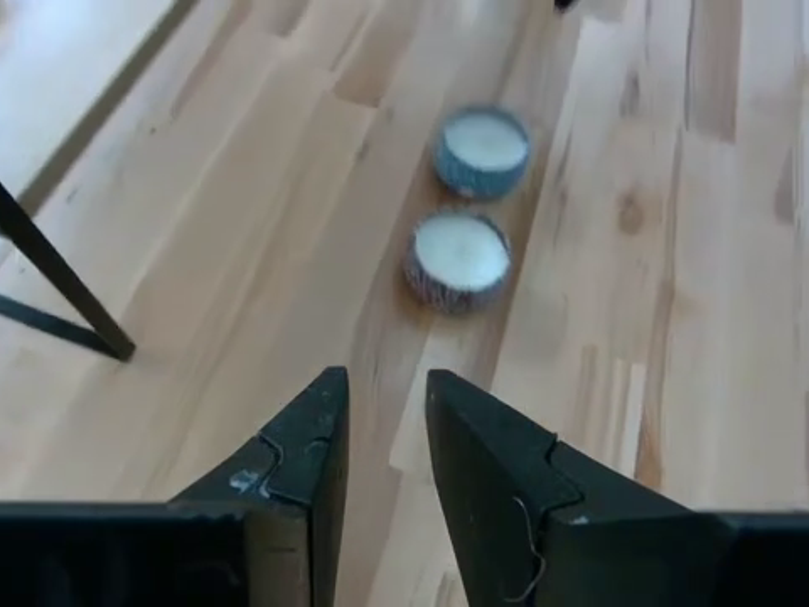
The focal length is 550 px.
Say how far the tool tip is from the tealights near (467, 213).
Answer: 26.3 centimeters
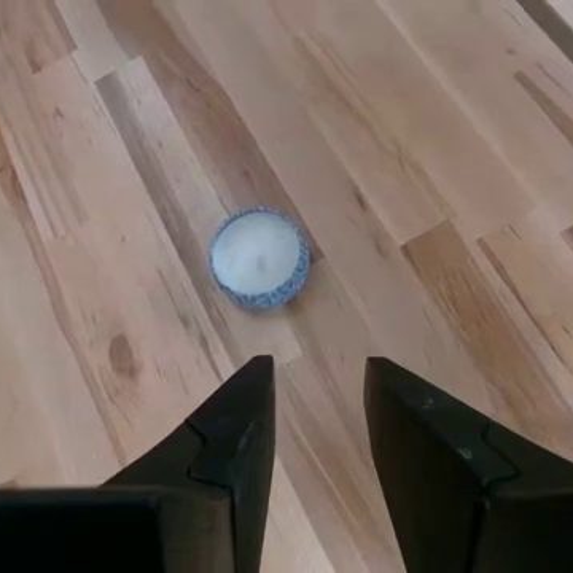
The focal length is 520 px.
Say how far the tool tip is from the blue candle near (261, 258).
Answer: 21.9 centimeters
